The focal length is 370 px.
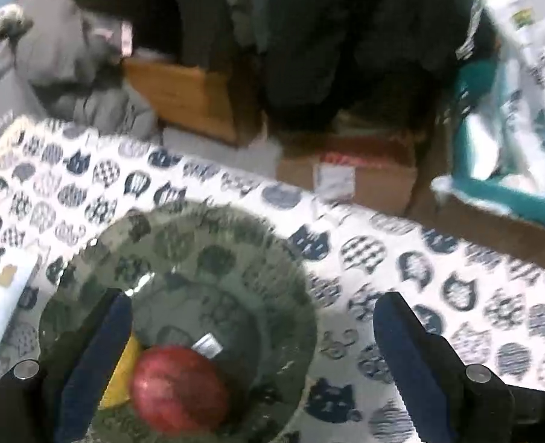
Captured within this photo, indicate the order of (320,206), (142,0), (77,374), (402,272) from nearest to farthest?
(77,374) < (402,272) < (320,206) < (142,0)

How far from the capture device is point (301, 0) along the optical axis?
40.6 cm

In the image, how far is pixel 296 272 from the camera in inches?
12.93

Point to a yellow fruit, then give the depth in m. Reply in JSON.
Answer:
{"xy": [122, 383], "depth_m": 0.254}

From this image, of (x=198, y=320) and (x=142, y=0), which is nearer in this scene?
(x=198, y=320)

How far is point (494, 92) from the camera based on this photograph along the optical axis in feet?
1.409

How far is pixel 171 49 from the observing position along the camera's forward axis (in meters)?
0.859

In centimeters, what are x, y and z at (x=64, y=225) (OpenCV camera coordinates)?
(-24.3, 0.7, 38.8)

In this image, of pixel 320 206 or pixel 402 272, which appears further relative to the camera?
pixel 320 206

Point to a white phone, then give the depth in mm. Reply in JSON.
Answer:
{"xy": [8, 299], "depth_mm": 329}

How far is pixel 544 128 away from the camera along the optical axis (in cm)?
39.9

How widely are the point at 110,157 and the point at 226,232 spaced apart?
0.185 meters

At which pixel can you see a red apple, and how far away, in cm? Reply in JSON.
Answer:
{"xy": [180, 389], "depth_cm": 22.9}

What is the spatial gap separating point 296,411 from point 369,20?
0.517 m

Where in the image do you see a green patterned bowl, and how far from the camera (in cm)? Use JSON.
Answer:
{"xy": [207, 214], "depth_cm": 36.6}

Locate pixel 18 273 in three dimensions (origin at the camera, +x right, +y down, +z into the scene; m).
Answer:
(-0.286, 0.063, 0.349)

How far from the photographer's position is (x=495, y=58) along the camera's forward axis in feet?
1.648

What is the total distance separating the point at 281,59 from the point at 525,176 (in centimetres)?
38.1

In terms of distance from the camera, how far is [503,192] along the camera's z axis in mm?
392

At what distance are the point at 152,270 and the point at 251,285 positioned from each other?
4.02 inches

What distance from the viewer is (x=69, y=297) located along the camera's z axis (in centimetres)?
31.2
